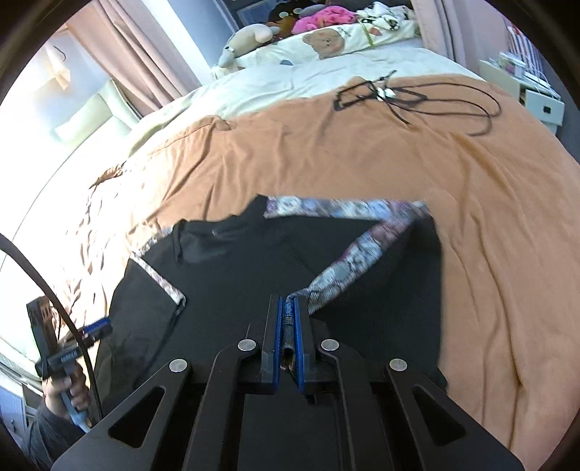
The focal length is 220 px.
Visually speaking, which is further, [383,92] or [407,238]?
[383,92]

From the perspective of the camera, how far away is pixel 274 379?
0.064 meters

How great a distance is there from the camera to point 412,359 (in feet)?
0.478

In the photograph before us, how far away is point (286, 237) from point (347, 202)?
8.4 centimetres

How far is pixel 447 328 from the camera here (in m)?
0.164

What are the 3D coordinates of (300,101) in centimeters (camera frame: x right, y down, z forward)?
(3.6, -35.9, 49.3)

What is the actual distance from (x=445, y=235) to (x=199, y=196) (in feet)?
1.343

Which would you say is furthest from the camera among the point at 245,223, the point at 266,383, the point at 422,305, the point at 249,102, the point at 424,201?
the point at 249,102

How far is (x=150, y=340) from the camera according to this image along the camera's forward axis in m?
0.293

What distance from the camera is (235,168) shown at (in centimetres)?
41.2

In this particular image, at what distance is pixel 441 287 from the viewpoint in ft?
0.594

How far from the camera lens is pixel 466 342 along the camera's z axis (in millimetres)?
146

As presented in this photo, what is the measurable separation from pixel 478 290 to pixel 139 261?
0.537 metres

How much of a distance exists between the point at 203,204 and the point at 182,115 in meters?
0.564

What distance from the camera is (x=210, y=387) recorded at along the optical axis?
0.179ft

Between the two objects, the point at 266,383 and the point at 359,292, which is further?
the point at 359,292

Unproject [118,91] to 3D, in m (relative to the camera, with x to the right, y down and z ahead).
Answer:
(-1.102, -1.021, 0.951)
